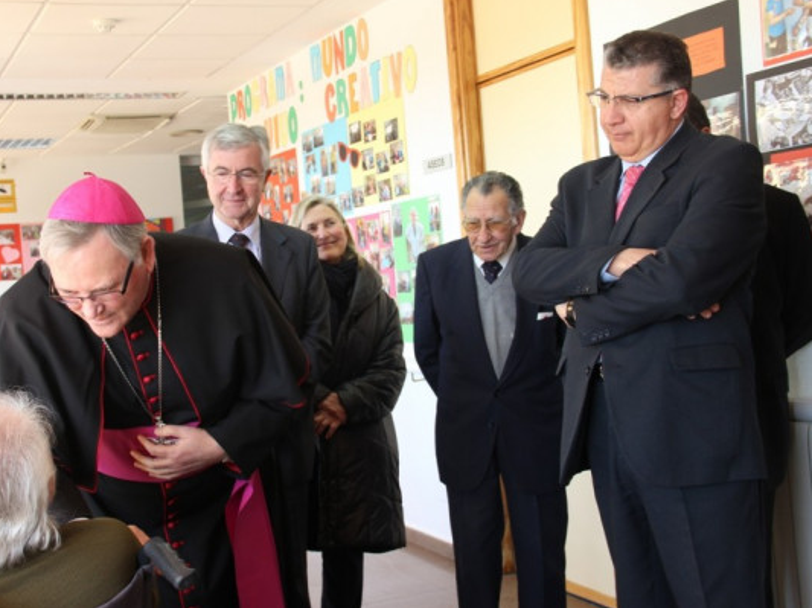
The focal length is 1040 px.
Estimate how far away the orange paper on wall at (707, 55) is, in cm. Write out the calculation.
Opposite edges: (702, 32), (713, 72)
True size ≈ 13.6 cm
Size in pixels = √((713 - 702)² + (72 - 32)²) = 41 px
Distance from the camera = focal length × true size / size in pixels = 1040 × 13.6 / 41 = 345.0 cm
